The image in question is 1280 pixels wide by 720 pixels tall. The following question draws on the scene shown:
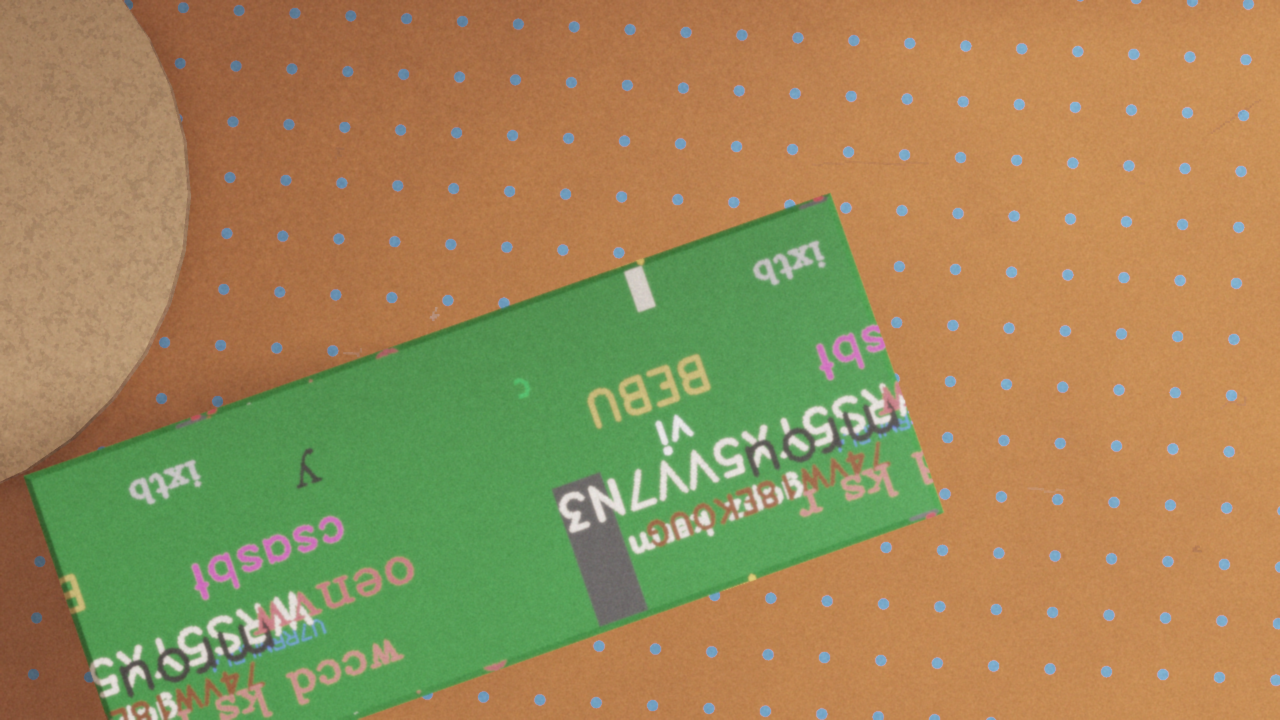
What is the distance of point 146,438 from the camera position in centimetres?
38.7

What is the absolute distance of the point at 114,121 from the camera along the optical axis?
54.7 cm

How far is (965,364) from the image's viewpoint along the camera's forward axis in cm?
54.8

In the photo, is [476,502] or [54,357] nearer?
[476,502]

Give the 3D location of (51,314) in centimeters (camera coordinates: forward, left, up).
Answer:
(54.5, 9.2, 0.7)

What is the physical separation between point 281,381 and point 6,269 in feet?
0.152

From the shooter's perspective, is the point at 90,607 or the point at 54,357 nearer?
the point at 90,607

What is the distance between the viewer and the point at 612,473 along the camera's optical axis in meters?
0.387

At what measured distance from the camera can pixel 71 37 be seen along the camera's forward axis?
54.7 centimetres

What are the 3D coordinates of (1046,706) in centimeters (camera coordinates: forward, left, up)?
(54.6, -6.4, -5.4)

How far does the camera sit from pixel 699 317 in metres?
0.387

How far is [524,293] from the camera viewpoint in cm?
54.9

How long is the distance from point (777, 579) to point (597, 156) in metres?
0.072

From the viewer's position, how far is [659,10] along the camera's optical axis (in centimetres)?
55.1

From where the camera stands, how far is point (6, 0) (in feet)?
1.797

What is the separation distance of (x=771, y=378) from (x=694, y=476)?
1.4cm

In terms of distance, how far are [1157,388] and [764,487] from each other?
6.90 inches

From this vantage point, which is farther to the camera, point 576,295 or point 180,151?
point 180,151

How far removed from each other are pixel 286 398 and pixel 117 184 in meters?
0.168

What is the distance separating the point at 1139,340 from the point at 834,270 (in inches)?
6.72

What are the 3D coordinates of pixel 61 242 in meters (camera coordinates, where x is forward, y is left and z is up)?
(0.546, 0.091, 0.018)
